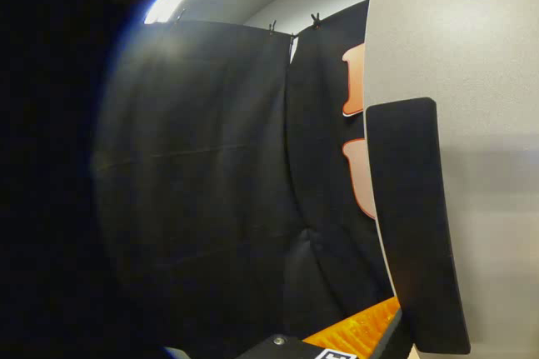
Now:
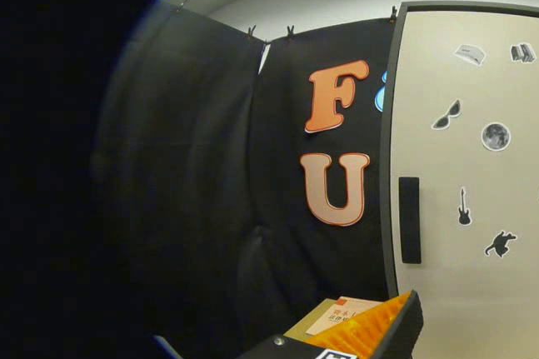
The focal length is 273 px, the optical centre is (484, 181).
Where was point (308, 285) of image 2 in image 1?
[366, 292]
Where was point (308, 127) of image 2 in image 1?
[346, 111]
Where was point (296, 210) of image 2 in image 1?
[346, 207]
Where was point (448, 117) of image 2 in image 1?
out of view
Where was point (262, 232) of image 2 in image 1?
[309, 237]
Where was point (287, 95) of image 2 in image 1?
[322, 82]
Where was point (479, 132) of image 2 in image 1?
out of view
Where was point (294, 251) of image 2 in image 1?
[347, 257]
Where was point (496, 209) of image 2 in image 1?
out of view
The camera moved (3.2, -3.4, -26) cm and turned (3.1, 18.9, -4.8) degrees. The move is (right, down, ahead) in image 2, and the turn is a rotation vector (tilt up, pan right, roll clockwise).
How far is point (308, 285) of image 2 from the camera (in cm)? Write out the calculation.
Match in image 1: (366, 292)
Lens distortion: too large to triangulate
Estimated depth ≈ 85.4 cm
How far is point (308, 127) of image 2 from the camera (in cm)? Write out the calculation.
Match in image 1: (346, 111)
Lens distortion: too large to triangulate
Estimated depth ≈ 86.2 cm
